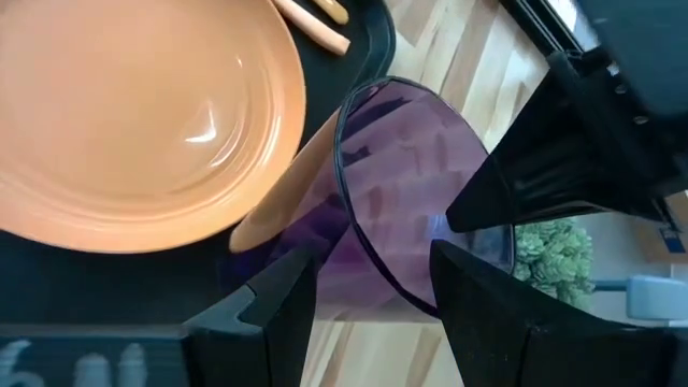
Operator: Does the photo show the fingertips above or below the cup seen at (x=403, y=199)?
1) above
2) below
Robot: 2
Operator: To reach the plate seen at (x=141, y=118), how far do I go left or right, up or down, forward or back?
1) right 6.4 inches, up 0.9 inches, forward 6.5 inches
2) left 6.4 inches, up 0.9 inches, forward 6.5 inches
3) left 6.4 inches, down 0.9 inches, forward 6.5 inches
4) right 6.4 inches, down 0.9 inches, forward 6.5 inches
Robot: 2
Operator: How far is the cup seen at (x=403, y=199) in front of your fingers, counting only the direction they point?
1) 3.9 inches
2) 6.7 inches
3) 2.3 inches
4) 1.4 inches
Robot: 3
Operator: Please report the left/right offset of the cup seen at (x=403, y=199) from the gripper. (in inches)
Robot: Right 0.7 inches.
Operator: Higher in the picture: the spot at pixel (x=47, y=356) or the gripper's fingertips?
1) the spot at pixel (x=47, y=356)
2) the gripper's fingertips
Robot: 2
